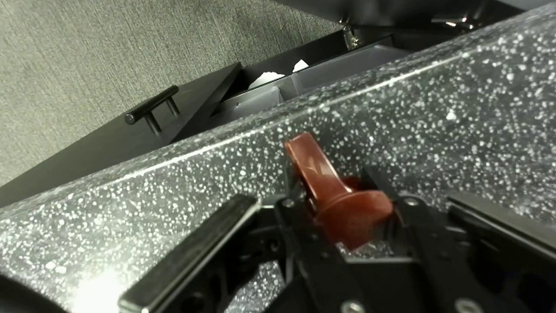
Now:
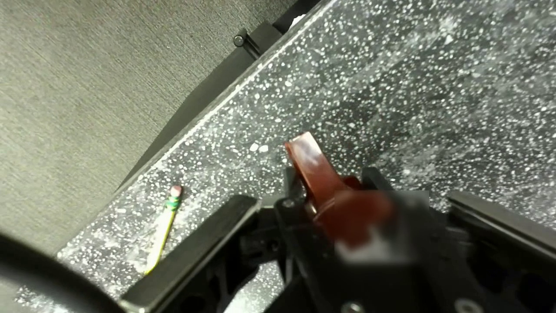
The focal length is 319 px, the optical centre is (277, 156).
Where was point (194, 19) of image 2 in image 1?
[175, 32]
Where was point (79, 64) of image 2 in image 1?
[43, 30]
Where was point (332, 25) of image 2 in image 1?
[146, 186]
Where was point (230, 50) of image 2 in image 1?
[200, 73]
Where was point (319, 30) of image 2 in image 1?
[132, 185]
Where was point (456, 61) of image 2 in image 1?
hidden
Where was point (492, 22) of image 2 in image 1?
hidden
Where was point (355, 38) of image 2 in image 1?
[169, 204]
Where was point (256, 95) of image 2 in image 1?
[56, 220]
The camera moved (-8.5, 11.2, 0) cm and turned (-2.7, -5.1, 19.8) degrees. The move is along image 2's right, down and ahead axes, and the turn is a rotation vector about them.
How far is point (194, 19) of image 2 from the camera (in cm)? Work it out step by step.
In image 1: (175, 32)
Lens distortion: small
With the camera's turn undone = (175, 32) rotated by (2.7, 5.1, -19.8) degrees = (166, 56)
Disparity in y = 56 - 19 = 37 px
Pixels from centre = 56 - 156 = -100 px
Depth = (focal length * move down - pixels from centre * move ahead) / disparity = (319 * 11.2 - (-100) * 0) / 37 = (3572.8 - 0) / 37 = 3572.8 / 37 = 96.6 cm
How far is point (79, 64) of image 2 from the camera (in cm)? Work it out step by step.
In image 1: (43, 30)
Lens distortion: small
With the camera's turn undone = (43, 30) rotated by (2.7, 5.1, -19.8) degrees = (52, 100)
Disparity in y = 100 - 64 = 36 px
Pixels from centre = 100 - 156 = -56 px
Depth = (focal length * move down - pixels from centre * move ahead) / disparity = (319 * 11.2 - (-56) * 0) / 36 = (3572.8 - 0) / 36 = 3572.8 / 36 = 99.2 cm
